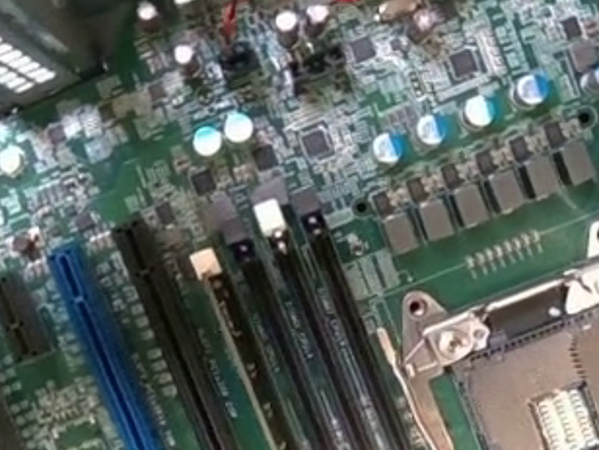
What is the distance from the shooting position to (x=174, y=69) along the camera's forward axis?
22.2 cm

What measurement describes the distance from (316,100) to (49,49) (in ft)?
0.240

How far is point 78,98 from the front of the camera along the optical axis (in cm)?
22.2

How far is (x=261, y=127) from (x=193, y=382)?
0.075 meters

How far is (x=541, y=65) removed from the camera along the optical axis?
223 mm

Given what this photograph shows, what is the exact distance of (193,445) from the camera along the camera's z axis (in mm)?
219

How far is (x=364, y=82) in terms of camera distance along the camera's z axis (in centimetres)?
22.2

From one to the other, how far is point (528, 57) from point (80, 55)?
0.401 ft

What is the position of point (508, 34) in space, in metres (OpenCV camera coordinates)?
(0.057, -0.052, 0.223)

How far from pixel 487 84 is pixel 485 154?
19 mm

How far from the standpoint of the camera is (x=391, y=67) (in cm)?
22.3

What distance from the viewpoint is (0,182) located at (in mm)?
222

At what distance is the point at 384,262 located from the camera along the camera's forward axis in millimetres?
221

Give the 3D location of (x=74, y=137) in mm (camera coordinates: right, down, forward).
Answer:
(-65, -25, 222)

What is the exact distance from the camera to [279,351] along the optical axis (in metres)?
0.216

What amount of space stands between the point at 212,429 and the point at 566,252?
11.2 cm

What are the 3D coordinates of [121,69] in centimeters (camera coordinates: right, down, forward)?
(-5.1, -4.4, 22.3)

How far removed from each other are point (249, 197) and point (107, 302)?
0.051m
